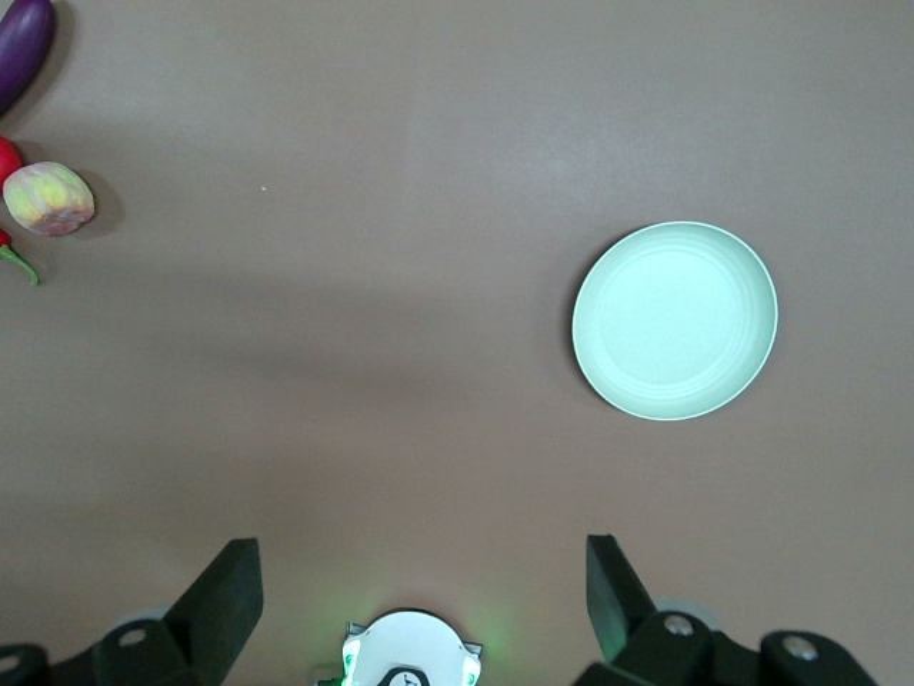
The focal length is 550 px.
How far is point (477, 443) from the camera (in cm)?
67.6
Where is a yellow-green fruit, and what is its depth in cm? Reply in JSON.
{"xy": [46, 193], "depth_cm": 56.2}
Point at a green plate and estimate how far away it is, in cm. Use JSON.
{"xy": [674, 325], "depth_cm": 62.7}
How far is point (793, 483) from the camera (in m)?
0.67
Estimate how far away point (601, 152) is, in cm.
59.1
